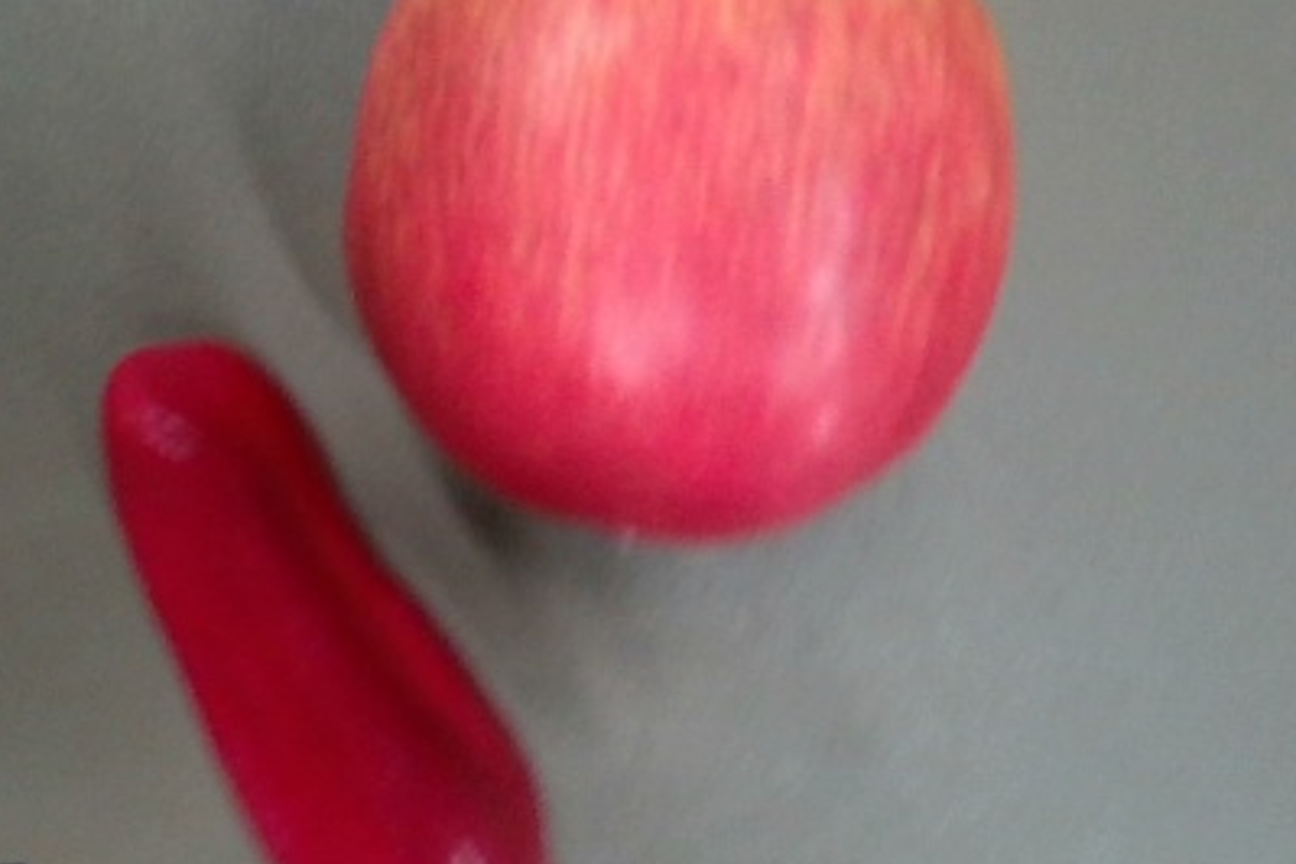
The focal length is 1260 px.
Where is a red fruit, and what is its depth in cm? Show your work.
Pixel: (680, 209)
Endpoints: (386, 367), (982, 10)
Size in the image = sqrt((982 - 386)^2 + (367 - 10)^2) = 695 px
Real size: about 7.0 cm
Depth = focal length * real size / size in the image = 1260 * 7.0 / 695 = 12.7 cm
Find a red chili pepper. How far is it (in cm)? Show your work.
Pixel: (384, 784)
Endpoints: (250, 820), (496, 709)
Size in the image = sqrt((496 - 250)^2 + (820 - 709)^2) = 270 px
Real size: about 3.7 cm
Depth = focal length * real size / size in the image = 1260 * 3.7 / 270 = 17.3 cm
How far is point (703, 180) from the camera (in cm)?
11.8
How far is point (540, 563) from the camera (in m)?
0.193
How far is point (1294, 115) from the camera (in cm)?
18.7
